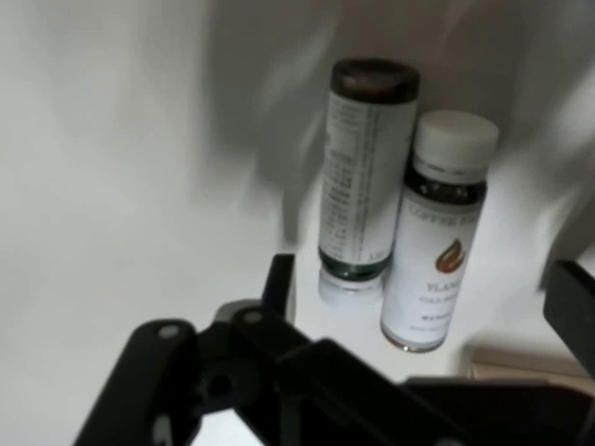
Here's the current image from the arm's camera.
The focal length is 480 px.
Query: From where the camera sits, does pixel (559,331) lie nearer than the white table at (78,181)?
Result: yes
Query: How far does the camera sit from pixel (567,56)? Answer in a sentence.
Result: I'd estimate 4.9 in.
Query: Can you measure pixel (567,56) to the white table at (78,181)? Answer in a sentence.
Result: It's about 6.5 in.
Query: farther from camera: pixel (0,196) or pixel (509,195)? Tell me briefly.
Result: Farther: pixel (0,196)
Query: nearer the camera? pixel (85,362) or pixel (203,114)
Tell me briefly.
Result: Closer: pixel (203,114)
Query: How far is pixel (46,267) from where the picture was taken? Tell me briefly.
Result: Approximately 8.2 in.
